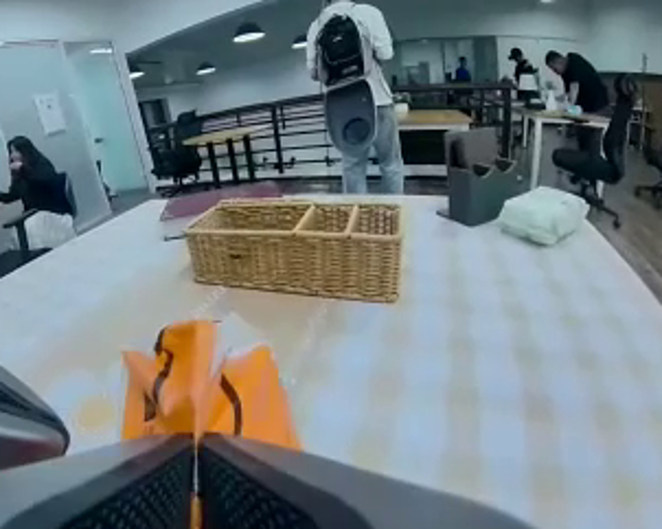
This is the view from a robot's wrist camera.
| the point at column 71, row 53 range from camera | 113.2 inches |
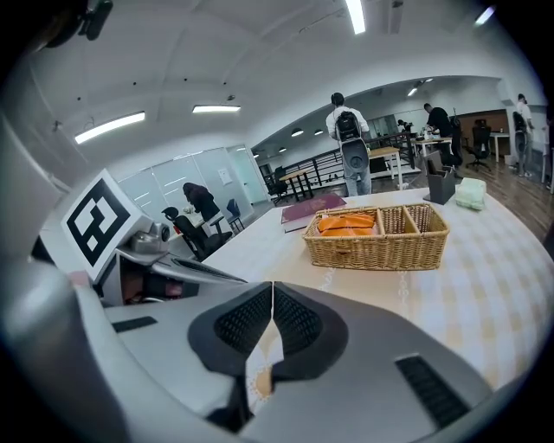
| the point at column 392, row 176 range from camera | 92.2 inches |
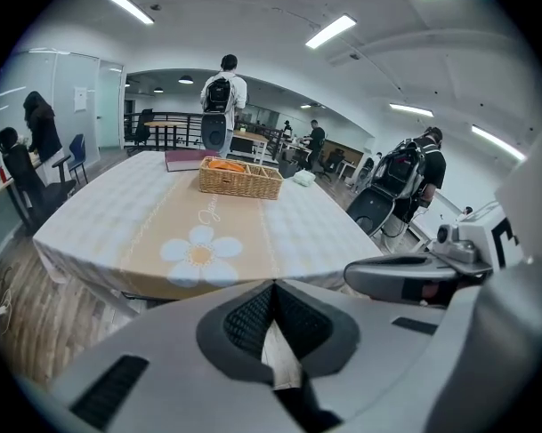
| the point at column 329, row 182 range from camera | 165.5 inches |
